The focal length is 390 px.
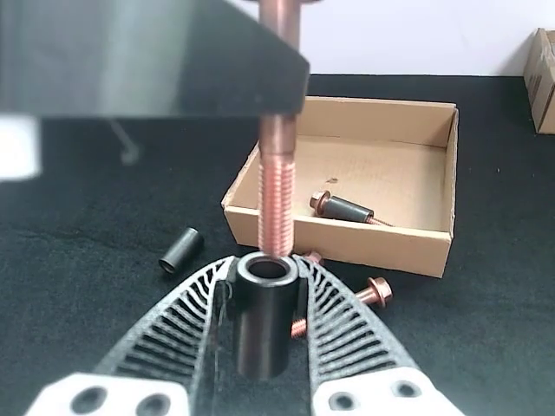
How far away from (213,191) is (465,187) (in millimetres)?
230

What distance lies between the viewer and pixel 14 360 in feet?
0.93

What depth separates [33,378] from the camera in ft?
0.88

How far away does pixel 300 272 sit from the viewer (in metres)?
0.12

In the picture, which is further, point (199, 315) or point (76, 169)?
point (76, 169)

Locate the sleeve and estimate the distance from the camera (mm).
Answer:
(264, 321), 117 mm

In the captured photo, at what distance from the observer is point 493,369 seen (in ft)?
0.74

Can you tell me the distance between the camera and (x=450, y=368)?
23.1cm

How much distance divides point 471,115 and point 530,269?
20.5 cm

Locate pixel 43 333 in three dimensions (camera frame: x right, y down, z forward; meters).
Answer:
(-0.172, 0.099, 0.297)

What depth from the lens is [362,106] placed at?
1.243 feet

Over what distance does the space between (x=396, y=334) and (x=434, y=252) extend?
0.06 meters

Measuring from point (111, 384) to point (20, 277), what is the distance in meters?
0.33

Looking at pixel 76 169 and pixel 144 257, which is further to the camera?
pixel 76 169

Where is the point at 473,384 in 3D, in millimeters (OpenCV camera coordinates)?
(113, 103, 223)

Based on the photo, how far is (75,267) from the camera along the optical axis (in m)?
0.34

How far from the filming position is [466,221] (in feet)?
1.02
